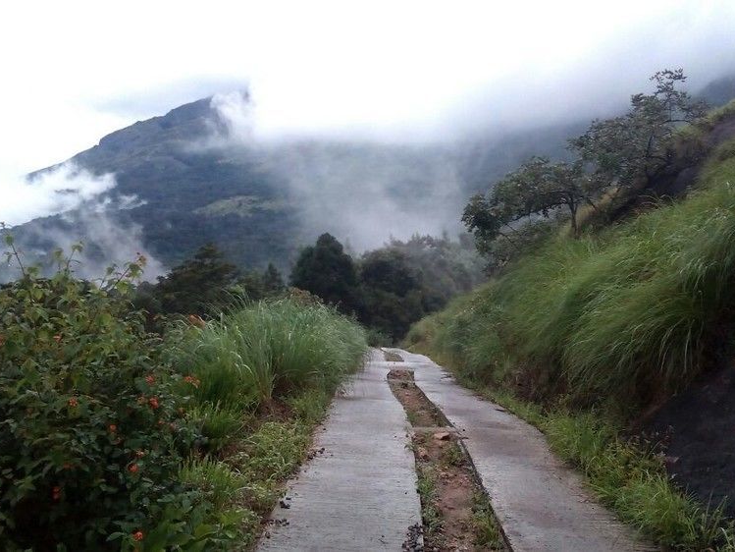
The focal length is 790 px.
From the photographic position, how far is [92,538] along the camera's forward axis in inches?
134

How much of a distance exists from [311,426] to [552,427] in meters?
2.10

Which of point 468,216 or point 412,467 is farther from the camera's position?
point 468,216

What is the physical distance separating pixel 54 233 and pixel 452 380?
10394 millimetres

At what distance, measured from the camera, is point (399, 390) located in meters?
10.8

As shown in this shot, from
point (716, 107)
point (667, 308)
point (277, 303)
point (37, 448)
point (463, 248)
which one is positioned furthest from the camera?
point (463, 248)

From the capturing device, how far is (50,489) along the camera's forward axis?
343 centimetres

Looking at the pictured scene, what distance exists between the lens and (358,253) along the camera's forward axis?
5280 centimetres

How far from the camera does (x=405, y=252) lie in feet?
169

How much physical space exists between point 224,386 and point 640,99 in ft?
29.7

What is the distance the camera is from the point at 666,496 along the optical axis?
14.5 feet

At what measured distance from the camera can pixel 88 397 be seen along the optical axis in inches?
139

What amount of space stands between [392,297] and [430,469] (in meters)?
39.7

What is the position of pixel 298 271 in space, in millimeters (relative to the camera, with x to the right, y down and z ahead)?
(-3287, -212, 37816)

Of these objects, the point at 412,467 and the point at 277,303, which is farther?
the point at 277,303

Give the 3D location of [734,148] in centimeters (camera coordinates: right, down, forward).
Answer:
(474, -164, 1009)

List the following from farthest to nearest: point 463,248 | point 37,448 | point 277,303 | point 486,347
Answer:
1. point 463,248
2. point 486,347
3. point 277,303
4. point 37,448

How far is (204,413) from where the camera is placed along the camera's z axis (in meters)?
5.92

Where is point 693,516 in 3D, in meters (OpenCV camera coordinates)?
(1.76, 1.29, 4.21)

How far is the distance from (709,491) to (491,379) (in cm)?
685

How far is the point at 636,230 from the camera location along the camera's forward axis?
8.31 m

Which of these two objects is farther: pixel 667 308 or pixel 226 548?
pixel 667 308

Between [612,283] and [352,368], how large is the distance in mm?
4685
